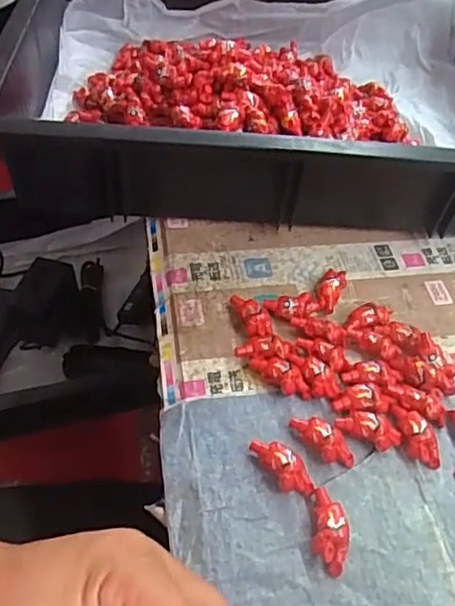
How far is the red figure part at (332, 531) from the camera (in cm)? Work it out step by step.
Endpoints: (326, 491), (328, 575)
Physical size: about 4.6 cm
Size in the image = sqrt((328 - 326)^2 + (575 - 491)^2) = 84 px
Focal length: about 590 px
Depth = focal length * physical size / size in the image = 590 * 4.6 / 84 = 32.3 cm
